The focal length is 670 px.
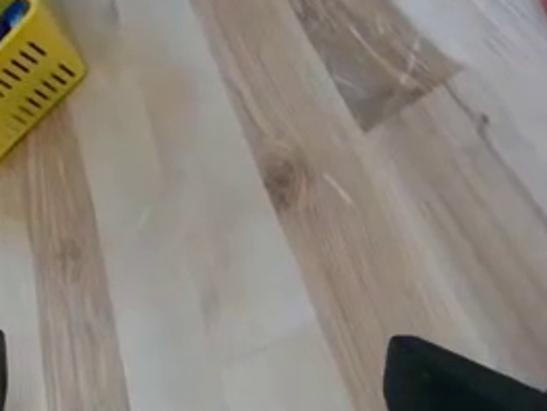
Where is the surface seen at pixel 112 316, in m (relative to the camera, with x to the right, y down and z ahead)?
(-0.072, 0.050, 0.294)

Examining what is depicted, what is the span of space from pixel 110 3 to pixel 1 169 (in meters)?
0.12

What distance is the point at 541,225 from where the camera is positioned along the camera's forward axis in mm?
220

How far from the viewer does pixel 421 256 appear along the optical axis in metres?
0.23

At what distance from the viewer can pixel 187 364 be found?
0.857 ft

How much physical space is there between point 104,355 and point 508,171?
0.17 meters

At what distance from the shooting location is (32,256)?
1.135 feet

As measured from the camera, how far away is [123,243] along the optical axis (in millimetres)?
312

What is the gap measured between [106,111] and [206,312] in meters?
0.15

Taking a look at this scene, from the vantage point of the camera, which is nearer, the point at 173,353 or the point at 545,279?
the point at 545,279

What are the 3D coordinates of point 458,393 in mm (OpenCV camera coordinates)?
(23, 24, 91)

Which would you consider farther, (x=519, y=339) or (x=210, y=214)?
(x=210, y=214)

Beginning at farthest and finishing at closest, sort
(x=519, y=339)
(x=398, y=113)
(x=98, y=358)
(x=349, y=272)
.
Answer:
(x=98, y=358), (x=398, y=113), (x=349, y=272), (x=519, y=339)

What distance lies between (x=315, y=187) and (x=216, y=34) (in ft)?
0.39

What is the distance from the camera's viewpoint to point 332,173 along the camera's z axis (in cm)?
26.8

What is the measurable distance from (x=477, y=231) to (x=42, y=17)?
0.25m

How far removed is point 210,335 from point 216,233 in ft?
0.15

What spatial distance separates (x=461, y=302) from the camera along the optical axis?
0.723 feet

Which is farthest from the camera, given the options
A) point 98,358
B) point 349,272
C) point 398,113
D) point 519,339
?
point 98,358

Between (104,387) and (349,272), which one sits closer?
(349,272)

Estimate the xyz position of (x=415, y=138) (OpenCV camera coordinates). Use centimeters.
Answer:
(4.9, -2.3, 25.6)

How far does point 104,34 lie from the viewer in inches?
15.88

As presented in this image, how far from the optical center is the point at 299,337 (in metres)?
0.24
